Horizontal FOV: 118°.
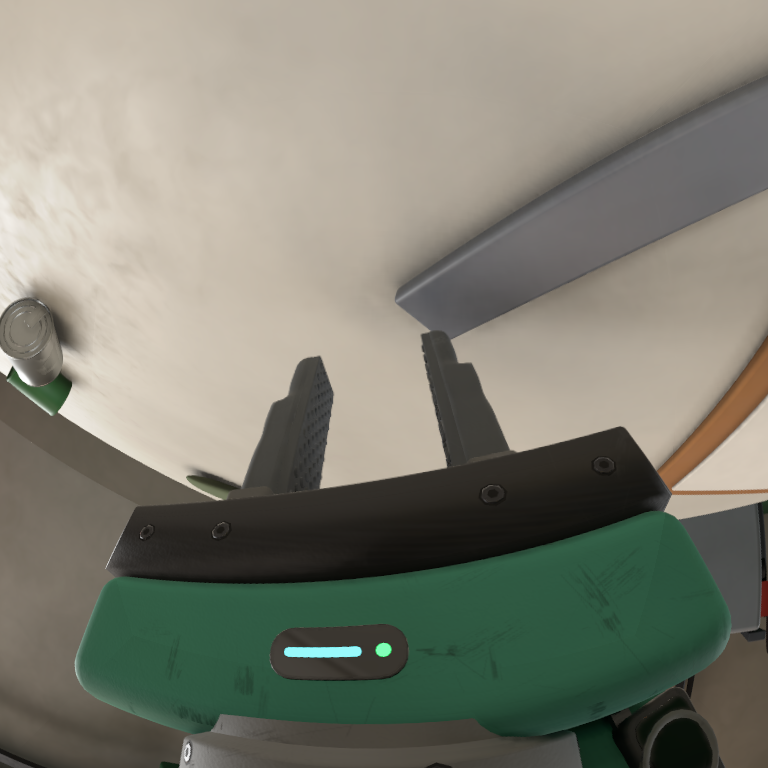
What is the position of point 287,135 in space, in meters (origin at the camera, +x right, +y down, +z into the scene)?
(-0.035, -0.089, 0.110)

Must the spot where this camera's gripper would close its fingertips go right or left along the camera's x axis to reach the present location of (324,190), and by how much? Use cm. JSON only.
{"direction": "left", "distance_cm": 1.9}

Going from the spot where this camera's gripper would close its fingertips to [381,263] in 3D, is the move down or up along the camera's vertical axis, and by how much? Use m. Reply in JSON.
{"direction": "up", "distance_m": 0.044}

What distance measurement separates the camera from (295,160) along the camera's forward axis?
0.389ft

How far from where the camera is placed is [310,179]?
0.410ft

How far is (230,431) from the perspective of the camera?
40.3 centimetres

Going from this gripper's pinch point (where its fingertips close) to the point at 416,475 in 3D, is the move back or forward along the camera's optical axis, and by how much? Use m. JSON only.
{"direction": "back", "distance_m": 0.087}

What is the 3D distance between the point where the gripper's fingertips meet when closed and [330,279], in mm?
50

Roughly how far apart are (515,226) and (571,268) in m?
0.027

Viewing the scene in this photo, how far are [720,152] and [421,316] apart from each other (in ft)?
0.447

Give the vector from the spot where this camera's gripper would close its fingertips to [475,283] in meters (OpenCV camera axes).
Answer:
(0.039, -0.031, -0.014)

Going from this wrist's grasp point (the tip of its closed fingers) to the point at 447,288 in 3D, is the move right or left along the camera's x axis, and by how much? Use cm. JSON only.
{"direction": "right", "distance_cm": 2.9}

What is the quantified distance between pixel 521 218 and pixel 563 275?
0.094 ft

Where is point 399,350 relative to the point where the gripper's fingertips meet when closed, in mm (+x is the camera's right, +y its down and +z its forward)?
(12, -11, 51)

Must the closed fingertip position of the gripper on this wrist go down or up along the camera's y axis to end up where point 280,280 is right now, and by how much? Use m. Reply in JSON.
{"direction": "up", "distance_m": 0.044}

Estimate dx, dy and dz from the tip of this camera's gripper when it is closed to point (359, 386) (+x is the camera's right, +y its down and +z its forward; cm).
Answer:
(-1.3, 0.9, 9.4)

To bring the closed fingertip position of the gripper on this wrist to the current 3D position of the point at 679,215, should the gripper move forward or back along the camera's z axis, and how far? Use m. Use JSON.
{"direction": "back", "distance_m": 0.066}

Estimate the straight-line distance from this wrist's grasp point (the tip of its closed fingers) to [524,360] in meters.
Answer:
0.084

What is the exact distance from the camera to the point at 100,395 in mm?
460

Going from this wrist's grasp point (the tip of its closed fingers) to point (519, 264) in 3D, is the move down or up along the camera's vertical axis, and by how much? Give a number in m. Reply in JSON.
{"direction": "up", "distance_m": 0.036}
